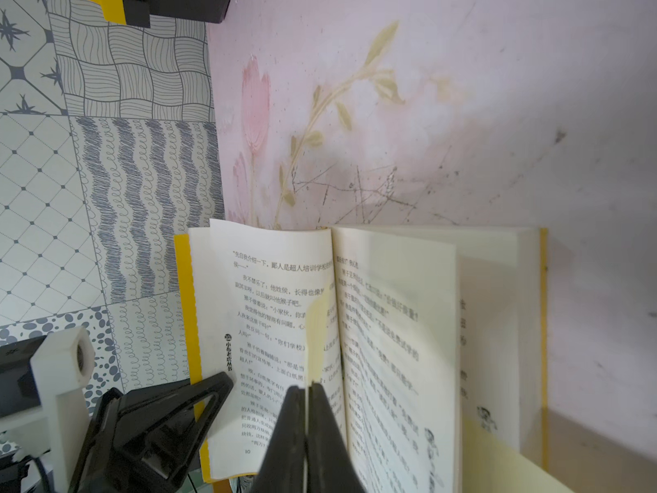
Which is closer: the spot at 458,203, the spot at 386,167?
A) the spot at 386,167 B) the spot at 458,203
-> B) the spot at 458,203
Checking: how far is the spot at 622,222 from my camera right now?
A) 14 centimeters B) 10 centimeters
-> B) 10 centimeters
is the spot at 327,214 nearer to camera compared to the spot at 278,321
A) No B) Yes
-> A) No
I'm wondering how far the spot at 278,321 is from the spot at 386,167.
A) 8 centimeters B) 12 centimeters C) 6 centimeters
-> B) 12 centimeters
